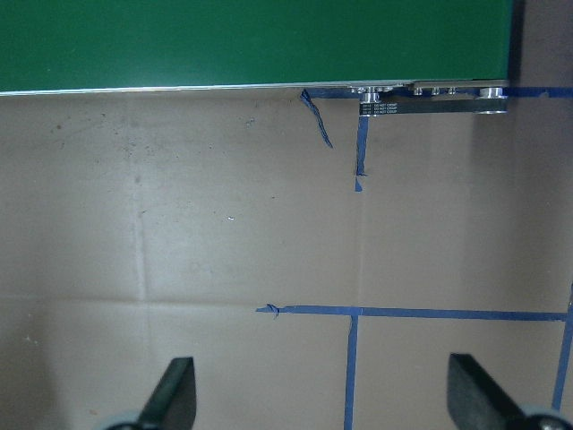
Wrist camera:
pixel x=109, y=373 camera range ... 51 centimetres
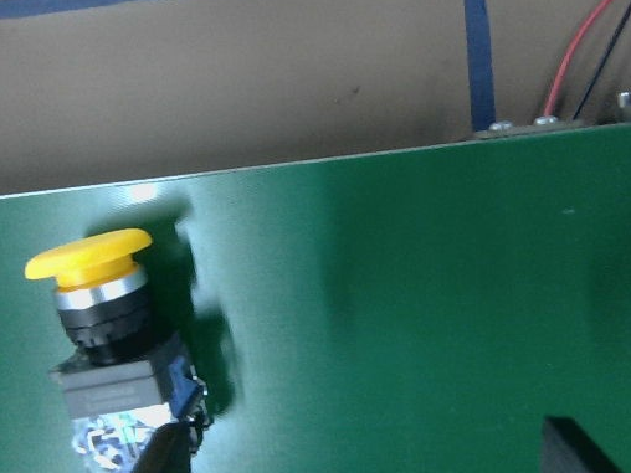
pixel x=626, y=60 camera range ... 24 centimetres
